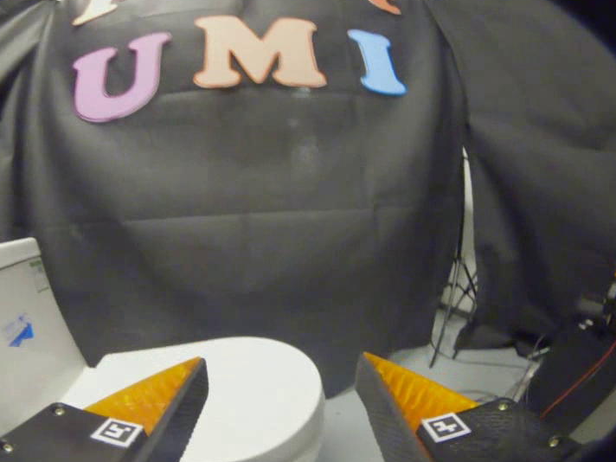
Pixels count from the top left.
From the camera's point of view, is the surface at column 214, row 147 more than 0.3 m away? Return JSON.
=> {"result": true}
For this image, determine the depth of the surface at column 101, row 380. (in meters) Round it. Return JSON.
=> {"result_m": 0.32}
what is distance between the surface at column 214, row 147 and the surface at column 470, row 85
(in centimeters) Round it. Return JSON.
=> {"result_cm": 97}
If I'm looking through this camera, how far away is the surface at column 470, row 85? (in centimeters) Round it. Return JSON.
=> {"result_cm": 82}
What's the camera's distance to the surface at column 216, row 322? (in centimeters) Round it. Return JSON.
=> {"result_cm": 61}
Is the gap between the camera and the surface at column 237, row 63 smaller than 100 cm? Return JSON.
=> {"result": true}
